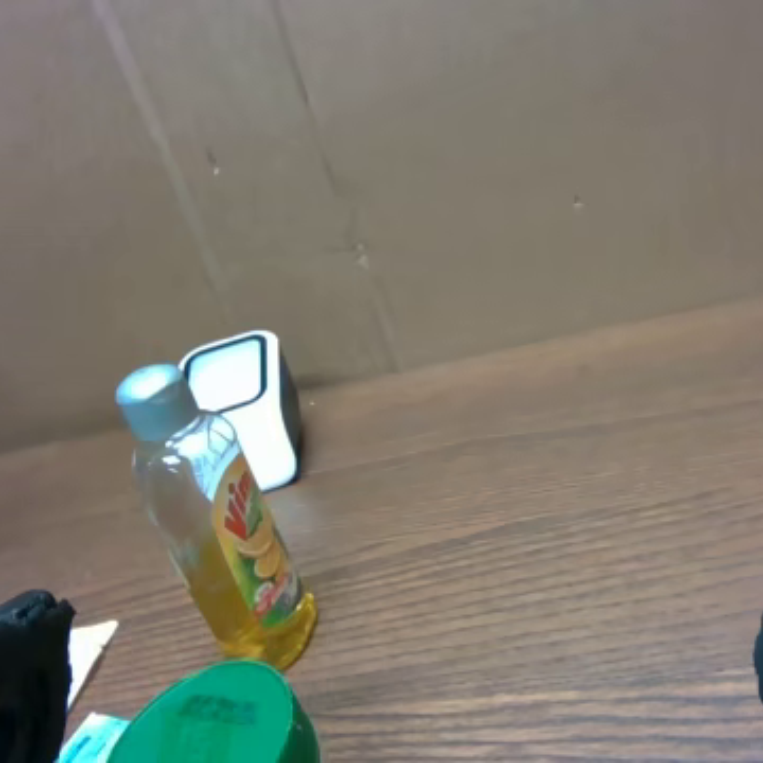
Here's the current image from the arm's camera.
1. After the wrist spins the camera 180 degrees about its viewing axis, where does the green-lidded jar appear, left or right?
Right.
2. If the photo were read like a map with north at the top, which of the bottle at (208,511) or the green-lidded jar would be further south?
The green-lidded jar.
